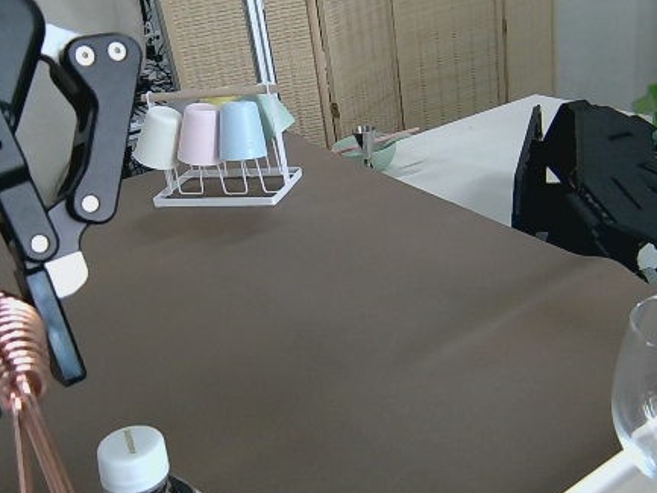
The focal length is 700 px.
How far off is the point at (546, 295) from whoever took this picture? It's about 76 cm away.
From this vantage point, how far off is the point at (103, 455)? I'd estimate 30 cm.
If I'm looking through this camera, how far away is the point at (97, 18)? It's roughly 181 cm from the lens.
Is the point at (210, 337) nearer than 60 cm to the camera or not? No
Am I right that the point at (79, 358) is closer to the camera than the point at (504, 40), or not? Yes
